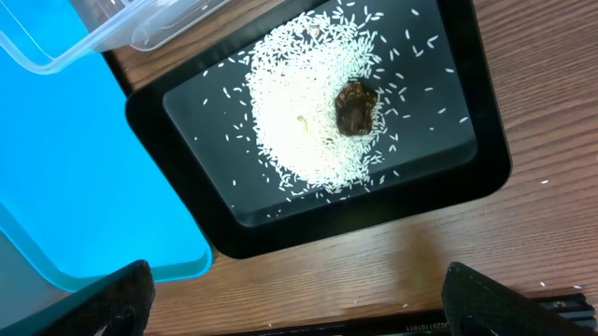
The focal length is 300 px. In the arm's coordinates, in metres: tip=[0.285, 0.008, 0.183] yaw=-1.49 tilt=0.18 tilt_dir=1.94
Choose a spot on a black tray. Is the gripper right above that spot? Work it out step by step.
Black tray: pixel (451, 163)
Spot straight below the gripper: (335, 112)
Offset right in the picture ≈ 0.103 m
Offset up in the picture ≈ -0.043 m
Picture right, in the arm's axes = (cos(yaw), sin(yaw)) = (cos(-1.49), sin(-1.49)) = (0.081, -0.997)
Picture up, in the arm's axes = (-sin(yaw), cos(yaw)) = (0.997, 0.081)
Move = offset right × picture right + offset up × picture up = 0.103 × (0.081, -0.997) + (-0.043) × (0.997, 0.081) = (-0.035, -0.106) m
New position = tip + move = (0.285, 0.008) + (-0.035, -0.106) = (0.250, -0.098) m
Distance to move = √((-0.035)² + (-0.106)²) = 0.112 m
Lined up (within 0.02 m)? 0.112 ≥ 0.02, so no
